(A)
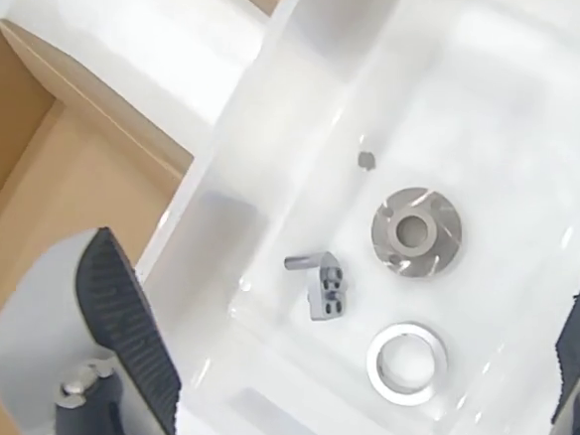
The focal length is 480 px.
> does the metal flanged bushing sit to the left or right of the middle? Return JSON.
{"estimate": "right"}
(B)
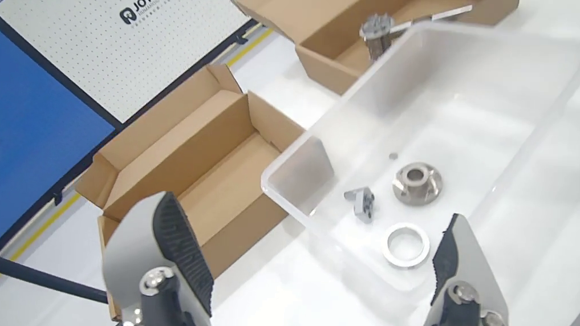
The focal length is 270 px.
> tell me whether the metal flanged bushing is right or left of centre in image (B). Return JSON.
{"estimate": "right"}
